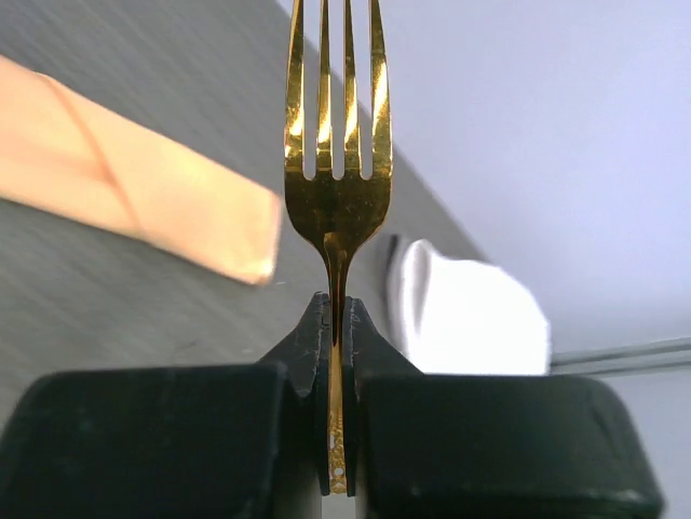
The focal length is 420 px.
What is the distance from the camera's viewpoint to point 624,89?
39.8 cm

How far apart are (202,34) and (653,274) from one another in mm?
573

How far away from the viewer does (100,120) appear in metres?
0.288

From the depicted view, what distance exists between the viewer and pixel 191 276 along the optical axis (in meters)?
0.301

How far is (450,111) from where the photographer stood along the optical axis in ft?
1.551

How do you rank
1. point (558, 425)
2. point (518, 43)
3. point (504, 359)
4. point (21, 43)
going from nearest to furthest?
1. point (558, 425)
2. point (21, 43)
3. point (518, 43)
4. point (504, 359)

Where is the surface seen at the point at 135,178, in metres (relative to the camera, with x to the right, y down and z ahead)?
(-0.145, -0.055, 0.287)

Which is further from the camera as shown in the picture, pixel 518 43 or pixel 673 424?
pixel 673 424

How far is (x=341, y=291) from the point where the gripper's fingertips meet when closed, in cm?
3.1

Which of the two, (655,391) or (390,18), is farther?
(655,391)

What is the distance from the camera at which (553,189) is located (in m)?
0.492

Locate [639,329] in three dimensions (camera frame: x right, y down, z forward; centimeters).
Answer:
(40.7, 9.8, 58.1)

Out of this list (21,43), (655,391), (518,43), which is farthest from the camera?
(655,391)

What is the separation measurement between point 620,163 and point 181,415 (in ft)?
1.718

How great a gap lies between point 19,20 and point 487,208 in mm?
484

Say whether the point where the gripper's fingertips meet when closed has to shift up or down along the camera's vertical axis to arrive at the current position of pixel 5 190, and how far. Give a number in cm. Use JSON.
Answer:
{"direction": "up", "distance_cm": 5.7}

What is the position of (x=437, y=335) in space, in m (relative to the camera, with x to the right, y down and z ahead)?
(0.092, 0.078, 0.428)

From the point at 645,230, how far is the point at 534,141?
0.561 ft

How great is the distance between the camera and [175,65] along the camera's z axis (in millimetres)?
346

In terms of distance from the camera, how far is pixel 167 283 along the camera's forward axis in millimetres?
287

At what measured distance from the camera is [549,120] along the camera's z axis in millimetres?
441

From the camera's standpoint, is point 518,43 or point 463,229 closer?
point 518,43

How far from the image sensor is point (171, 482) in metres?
0.030

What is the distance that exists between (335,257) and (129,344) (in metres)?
0.200

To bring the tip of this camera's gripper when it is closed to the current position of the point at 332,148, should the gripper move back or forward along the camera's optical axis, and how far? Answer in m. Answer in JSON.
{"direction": "back", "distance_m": 0.036}

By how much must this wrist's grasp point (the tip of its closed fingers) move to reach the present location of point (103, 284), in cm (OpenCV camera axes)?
(-14.8, -0.2, 11.0)

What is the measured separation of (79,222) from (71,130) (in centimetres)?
6.3
